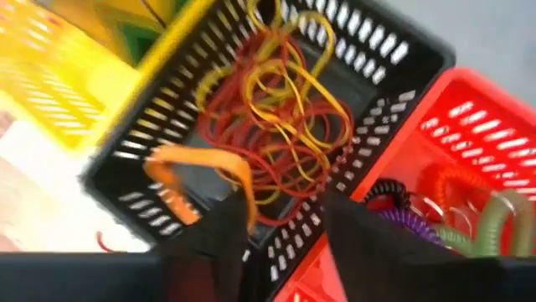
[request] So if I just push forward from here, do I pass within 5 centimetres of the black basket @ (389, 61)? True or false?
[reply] False.
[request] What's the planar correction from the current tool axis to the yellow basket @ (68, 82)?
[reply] Left: 14.8 centimetres and up: 3.6 centimetres.
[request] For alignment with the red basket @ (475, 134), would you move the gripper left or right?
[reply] Right.
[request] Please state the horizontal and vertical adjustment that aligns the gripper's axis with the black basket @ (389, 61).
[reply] Right: 5.4 centimetres and up: 5.0 centimetres.
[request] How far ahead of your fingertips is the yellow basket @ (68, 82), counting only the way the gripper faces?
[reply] 9.5 centimetres.
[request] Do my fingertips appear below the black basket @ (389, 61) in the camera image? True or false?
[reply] True.
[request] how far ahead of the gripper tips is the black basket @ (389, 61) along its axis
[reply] 5.4 centimetres.
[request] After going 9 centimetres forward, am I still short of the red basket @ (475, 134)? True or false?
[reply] False.
